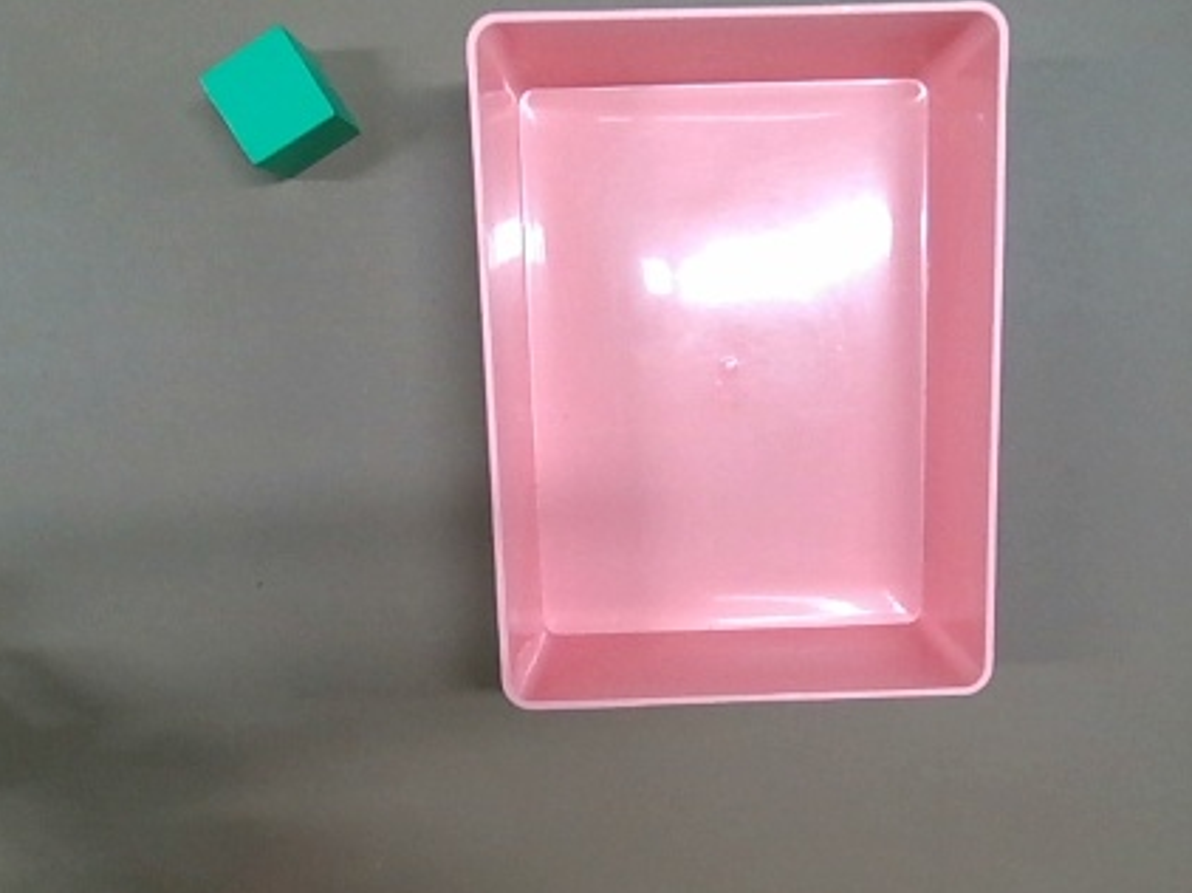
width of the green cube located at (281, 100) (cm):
5.5
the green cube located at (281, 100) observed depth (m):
0.529
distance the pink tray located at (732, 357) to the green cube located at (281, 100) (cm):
26.2
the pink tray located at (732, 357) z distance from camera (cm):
60.3
